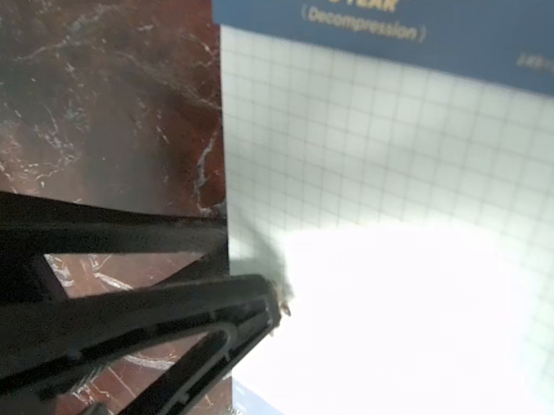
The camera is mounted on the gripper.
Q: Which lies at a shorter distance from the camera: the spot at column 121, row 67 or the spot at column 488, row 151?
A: The spot at column 488, row 151
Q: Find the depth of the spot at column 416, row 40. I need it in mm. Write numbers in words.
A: Seventy-four millimetres
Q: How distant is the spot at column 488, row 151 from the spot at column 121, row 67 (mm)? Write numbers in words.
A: One hundred seventeen millimetres
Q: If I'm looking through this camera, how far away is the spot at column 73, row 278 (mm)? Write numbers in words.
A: Two hundred thirty-three millimetres
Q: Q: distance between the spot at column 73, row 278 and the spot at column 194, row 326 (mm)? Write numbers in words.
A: One hundred forty-seven millimetres
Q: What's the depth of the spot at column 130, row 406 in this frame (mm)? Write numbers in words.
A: One hundred twenty-three millimetres
